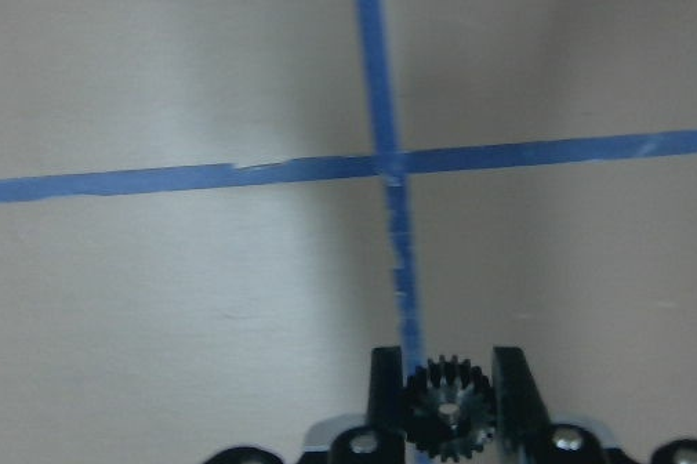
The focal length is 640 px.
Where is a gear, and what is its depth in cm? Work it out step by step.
Position in the image: (450, 397)
Edge pixels: (449, 361), (449, 457)
Size in the image = 457 - 361 = 96 px
Actual size ≈ 2.1 cm
Distance from the camera = focal length × actual size / size in the image = 640 × 2.1 / 96 = 14.0 cm
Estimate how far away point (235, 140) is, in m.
0.258
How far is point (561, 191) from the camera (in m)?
0.264
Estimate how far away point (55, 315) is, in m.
0.281
